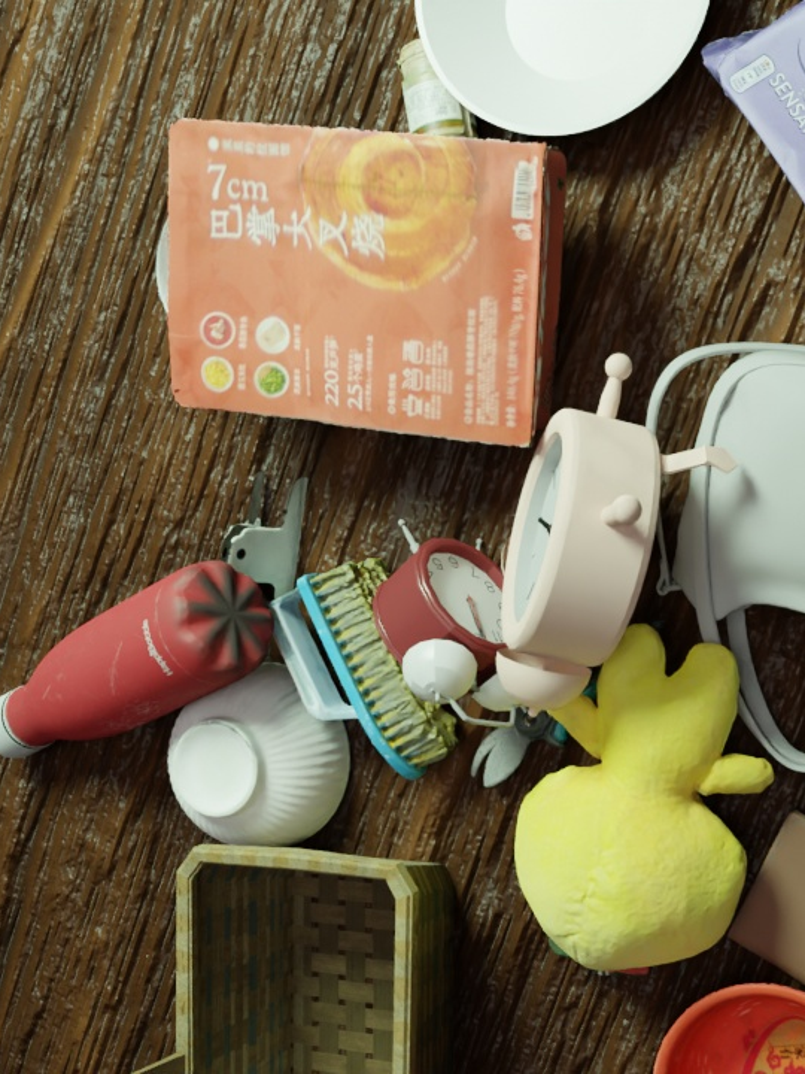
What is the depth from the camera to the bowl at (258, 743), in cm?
84.4
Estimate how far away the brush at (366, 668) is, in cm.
82.2
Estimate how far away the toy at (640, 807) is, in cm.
75.2
